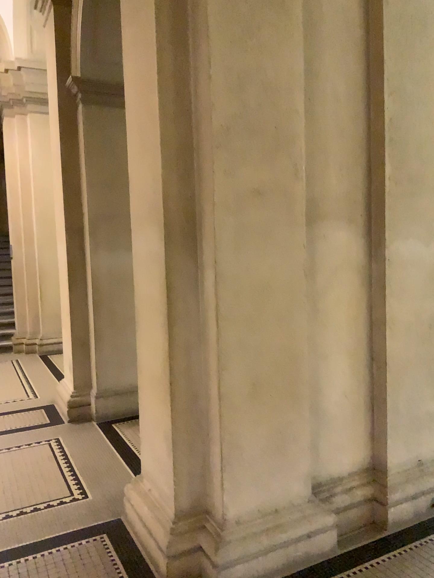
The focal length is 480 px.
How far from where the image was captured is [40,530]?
2.78 m

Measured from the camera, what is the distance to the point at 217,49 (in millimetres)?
2197

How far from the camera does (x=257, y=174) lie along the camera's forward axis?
233cm

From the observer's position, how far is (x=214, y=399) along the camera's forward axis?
2.29 m

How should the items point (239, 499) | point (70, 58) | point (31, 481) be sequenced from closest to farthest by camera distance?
point (239, 499), point (31, 481), point (70, 58)

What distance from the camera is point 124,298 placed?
477 centimetres

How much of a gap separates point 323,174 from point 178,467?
68.0 inches

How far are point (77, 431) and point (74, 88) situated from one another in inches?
123

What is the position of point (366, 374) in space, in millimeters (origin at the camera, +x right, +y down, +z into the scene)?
(889, 546, 2848)

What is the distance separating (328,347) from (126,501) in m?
1.43

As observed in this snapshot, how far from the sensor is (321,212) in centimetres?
263

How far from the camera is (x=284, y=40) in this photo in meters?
2.38

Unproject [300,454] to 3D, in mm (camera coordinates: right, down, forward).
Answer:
(447, 905, 2539)

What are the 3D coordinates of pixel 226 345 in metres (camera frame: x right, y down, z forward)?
(0.05, 0.30, 2.29)

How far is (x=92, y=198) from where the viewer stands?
4590mm

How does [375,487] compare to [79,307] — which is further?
[79,307]

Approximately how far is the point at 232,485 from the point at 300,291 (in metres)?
1.03

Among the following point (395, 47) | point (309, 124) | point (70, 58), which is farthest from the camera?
point (70, 58)

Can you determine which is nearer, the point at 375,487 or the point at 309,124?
the point at 309,124

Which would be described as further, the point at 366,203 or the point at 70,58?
the point at 70,58

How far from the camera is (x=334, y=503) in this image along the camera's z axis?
8.71 ft

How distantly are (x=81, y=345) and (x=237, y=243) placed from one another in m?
2.94

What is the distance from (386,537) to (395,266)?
1.52 meters
